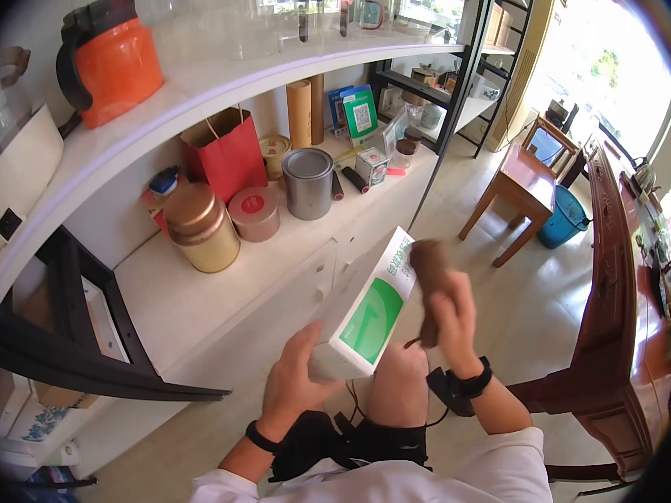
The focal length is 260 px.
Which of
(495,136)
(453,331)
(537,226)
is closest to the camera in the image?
(453,331)

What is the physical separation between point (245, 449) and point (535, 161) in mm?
1568

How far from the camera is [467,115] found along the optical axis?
3.993 feet

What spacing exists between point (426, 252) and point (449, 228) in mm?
942

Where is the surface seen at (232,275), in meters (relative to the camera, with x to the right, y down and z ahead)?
(-0.198, 0.048, 0.468)

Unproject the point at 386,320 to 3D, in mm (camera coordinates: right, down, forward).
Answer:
(68, 91, 327)

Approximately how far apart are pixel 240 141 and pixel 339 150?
32.7 centimetres

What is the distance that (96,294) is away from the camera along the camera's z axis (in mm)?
390

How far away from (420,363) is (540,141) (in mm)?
1611

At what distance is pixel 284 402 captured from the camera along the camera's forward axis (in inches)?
12.67

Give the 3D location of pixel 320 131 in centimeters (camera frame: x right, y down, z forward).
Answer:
(-3.9, -33.3, 66.3)

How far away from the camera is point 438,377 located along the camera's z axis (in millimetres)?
333

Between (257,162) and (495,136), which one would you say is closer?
(257,162)

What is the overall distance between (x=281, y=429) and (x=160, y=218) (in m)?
0.432

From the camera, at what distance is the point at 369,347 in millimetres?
296

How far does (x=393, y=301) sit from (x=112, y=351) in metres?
0.540

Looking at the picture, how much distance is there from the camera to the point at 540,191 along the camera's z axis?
113.1 cm

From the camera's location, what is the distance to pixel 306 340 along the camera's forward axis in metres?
0.317

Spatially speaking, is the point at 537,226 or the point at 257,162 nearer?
the point at 257,162

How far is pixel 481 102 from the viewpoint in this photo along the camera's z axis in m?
1.139

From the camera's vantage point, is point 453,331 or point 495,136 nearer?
point 453,331

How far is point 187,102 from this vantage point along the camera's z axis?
0.160 metres

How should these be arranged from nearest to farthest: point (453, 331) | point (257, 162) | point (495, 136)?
point (453, 331) → point (257, 162) → point (495, 136)
